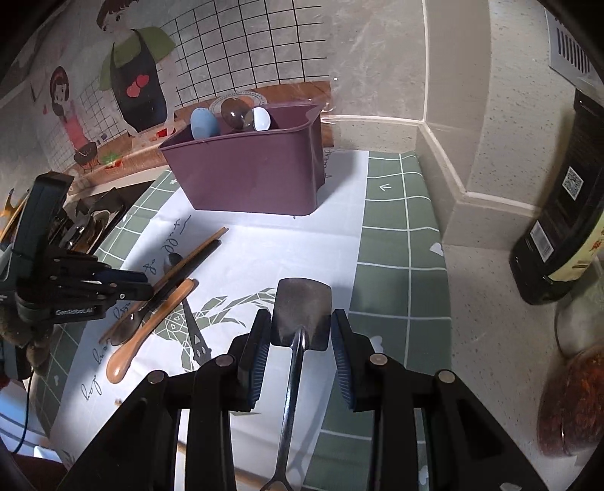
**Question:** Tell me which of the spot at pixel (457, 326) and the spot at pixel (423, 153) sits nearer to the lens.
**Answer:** spot at pixel (457, 326)

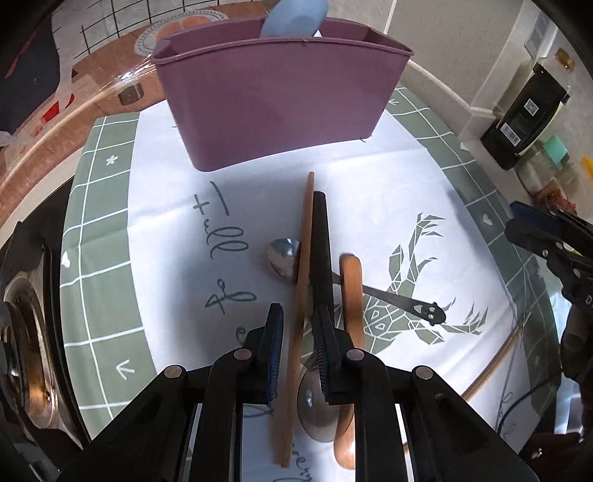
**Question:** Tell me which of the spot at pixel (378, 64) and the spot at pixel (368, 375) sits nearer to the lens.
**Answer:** spot at pixel (368, 375)

